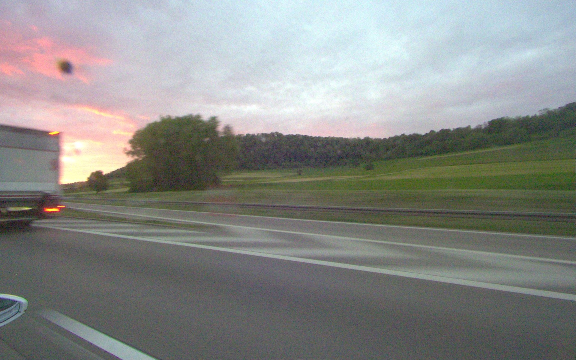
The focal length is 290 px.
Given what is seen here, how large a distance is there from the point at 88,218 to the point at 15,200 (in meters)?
8.67

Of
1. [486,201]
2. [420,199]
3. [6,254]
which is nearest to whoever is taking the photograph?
[6,254]

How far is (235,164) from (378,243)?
219ft

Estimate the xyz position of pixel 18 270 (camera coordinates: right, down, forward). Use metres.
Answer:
(-5.19, 1.58, 5.66)

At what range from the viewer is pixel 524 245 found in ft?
27.3

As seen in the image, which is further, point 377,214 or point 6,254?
point 377,214

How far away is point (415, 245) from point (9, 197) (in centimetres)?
1302

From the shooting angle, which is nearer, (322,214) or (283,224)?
(283,224)

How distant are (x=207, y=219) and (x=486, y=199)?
15.5 meters

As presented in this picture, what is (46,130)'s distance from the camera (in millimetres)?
10832

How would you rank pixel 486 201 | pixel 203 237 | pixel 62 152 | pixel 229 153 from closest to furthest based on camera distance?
pixel 203 237
pixel 62 152
pixel 486 201
pixel 229 153

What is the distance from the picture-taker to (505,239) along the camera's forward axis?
947cm

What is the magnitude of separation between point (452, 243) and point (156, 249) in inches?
326

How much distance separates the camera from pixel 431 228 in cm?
1273

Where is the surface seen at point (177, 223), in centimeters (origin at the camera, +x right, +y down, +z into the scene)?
(-535, 178, 1416)

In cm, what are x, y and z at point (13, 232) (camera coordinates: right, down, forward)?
(-1048, 172, 1125)

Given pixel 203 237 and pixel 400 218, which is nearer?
pixel 203 237

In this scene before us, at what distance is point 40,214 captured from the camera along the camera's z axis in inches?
438

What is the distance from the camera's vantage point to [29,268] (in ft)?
18.9

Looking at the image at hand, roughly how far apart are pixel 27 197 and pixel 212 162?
6737 centimetres

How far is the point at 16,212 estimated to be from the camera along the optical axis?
1112 cm

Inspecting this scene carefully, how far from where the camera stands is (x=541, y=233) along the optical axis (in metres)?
10.8

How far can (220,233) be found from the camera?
35.3 feet
